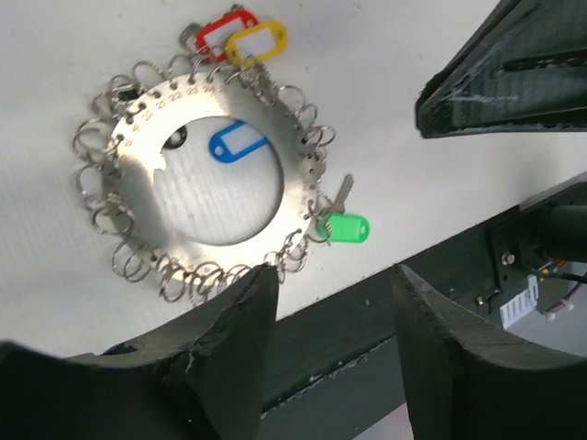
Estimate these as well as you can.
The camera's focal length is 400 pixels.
[request] Is the statement 'the blue-tagged key at <238, 139> is to the left of the gripper, as the camera sees it' true or false?
[reply] true
[request] If the green tag at <349, 225> and the blue-tagged key at <238, 139> traded places, would the blue-tagged key at <238, 139> then be on the right or left of the green tag at <349, 225> in the photo?
[reply] right
